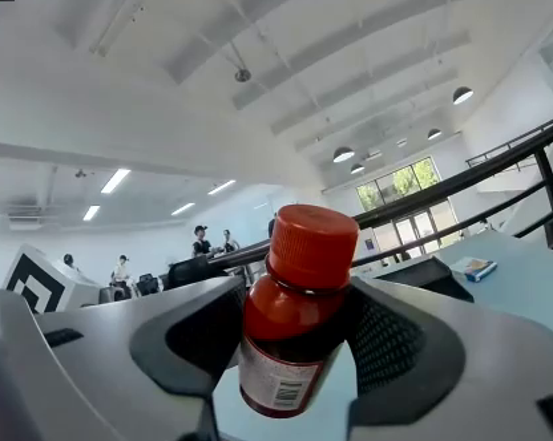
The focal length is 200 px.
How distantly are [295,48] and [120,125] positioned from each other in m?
2.759

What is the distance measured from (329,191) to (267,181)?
102.37 inches

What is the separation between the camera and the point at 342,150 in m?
3.716

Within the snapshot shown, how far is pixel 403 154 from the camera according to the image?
507.2 cm

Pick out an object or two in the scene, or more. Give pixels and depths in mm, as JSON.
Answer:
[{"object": "small dark bottle", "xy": [291, 319], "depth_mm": 89}]

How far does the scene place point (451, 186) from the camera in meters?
0.724

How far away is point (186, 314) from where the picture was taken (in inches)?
2.98

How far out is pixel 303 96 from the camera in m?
3.528

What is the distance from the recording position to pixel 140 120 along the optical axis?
213.4 cm

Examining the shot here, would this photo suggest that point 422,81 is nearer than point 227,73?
No

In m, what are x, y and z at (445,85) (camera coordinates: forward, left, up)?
(3.359, -4.397, 3.308)

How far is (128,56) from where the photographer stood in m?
1.635

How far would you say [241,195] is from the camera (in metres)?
5.790

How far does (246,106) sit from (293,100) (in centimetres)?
97.7

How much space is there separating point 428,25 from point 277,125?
12.773ft

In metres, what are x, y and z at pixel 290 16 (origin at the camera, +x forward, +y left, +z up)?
(1.811, -0.116, 2.658)

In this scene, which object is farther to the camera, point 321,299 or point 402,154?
point 402,154

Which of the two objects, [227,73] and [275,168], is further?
[275,168]
